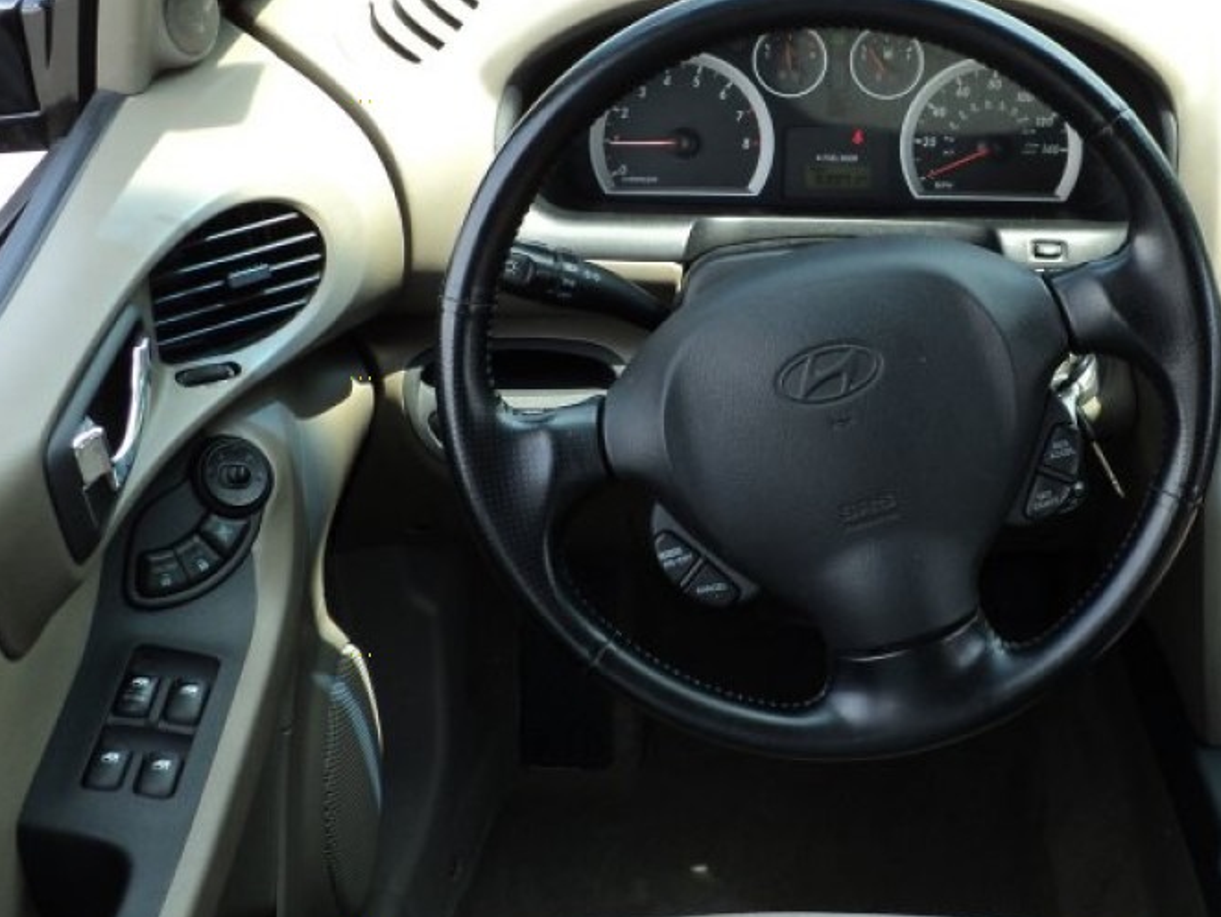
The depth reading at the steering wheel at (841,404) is 1.33 metres.
